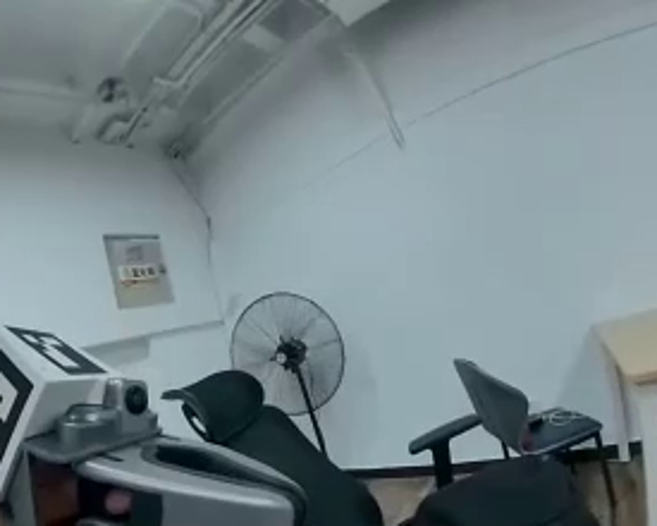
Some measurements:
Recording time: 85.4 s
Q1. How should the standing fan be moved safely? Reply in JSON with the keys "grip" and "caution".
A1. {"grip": "hold it by the pole", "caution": "switch it off first and keep clear of the blades"}

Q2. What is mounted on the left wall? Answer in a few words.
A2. A panel with switches

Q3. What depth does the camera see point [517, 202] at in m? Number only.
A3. 1.82

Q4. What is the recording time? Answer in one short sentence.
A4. The recording time is 85.4 s.

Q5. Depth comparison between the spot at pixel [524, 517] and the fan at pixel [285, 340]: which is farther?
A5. fan

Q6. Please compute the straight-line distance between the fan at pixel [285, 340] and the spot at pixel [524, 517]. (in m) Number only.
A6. 1.97

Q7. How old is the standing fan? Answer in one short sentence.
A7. The photo can't show how old the fan is.

